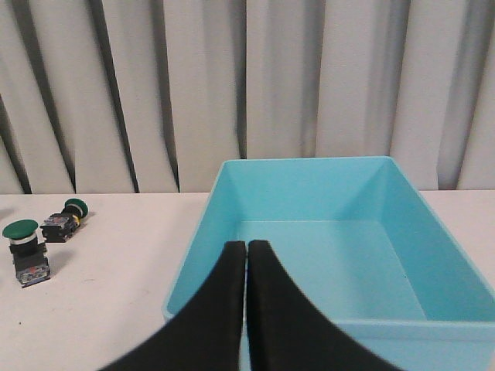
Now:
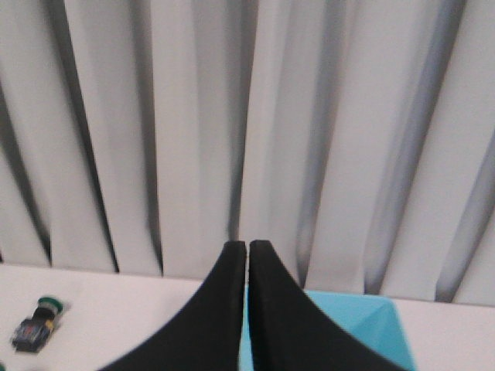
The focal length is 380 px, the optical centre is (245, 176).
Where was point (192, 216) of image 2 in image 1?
[202, 117]
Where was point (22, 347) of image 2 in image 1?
[52, 231]
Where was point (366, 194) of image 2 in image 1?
[359, 73]
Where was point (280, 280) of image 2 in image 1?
on the gripper
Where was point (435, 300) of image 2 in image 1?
[439, 190]
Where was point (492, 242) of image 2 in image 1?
[483, 112]
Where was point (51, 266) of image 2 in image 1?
[75, 191]
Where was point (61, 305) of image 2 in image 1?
[86, 208]
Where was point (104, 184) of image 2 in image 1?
[120, 89]
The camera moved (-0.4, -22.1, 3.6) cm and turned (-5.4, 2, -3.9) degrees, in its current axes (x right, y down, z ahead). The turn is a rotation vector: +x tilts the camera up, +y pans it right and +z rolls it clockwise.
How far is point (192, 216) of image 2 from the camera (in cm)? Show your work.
In image 1: (202, 117)
Lens distortion: small
Without the rotation = (202, 117) rotated by (5.4, -2, 3.9) degrees = (193, 76)
Shift in y = 76 - 216 = -140 px
Pixels from centre = 76 - 176 = -100 px
Depth = (focal length · move down - pixels from centre · move ahead) / shift = (380 · (-22.1) - (-100) · 3.6) / (-140) = (-8398 - (-360)) / (-140) = -8038 / (-140) = 57.4 cm
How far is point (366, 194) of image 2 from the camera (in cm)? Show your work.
In image 1: (359, 73)
Lens distortion: small
Without the rotation = (359, 73) rotated by (5.4, -2, 3.9) degrees = (356, 43)
Shift in y = 43 - 194 = -151 px
Pixels from centre = 43 - 176 = -133 px
Depth = (focal length · move down - pixels from centre · move ahead) / shift = (380 · (-22.1) - (-133) · 3.6) / (-151) = (-8398 - (-478.8)) / (-151) = -7919.2 / (-151) = 52.4 cm
